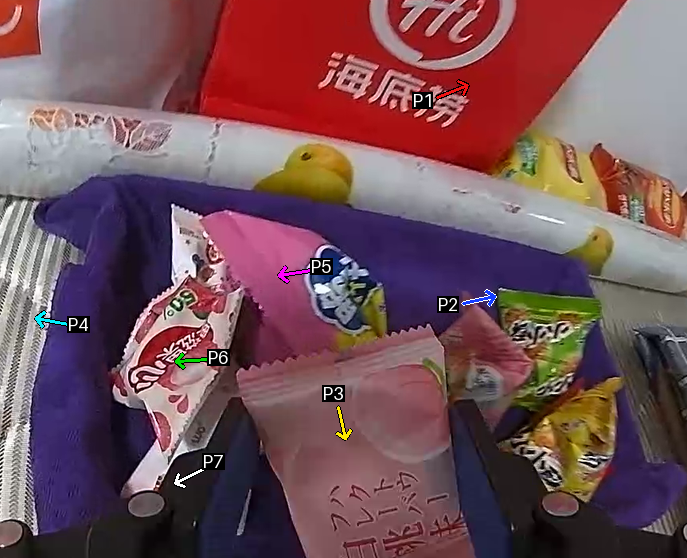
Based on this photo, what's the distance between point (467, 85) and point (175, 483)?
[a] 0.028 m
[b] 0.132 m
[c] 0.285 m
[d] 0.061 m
[c] 0.285 m
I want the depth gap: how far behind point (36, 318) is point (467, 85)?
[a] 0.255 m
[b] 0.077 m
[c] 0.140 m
[b] 0.077 m
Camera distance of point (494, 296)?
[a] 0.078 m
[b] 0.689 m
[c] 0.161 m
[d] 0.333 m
[d] 0.333 m
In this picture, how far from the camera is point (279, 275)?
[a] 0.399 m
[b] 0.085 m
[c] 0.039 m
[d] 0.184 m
[d] 0.184 m
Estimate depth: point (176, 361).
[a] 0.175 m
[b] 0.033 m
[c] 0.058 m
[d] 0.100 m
[a] 0.175 m
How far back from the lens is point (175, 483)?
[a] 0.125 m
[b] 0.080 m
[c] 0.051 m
[b] 0.080 m
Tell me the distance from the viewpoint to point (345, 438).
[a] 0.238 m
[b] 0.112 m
[b] 0.112 m
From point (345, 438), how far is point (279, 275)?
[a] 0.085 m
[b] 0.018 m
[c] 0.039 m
[a] 0.085 m
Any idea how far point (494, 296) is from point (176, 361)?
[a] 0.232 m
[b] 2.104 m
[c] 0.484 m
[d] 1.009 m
[a] 0.232 m
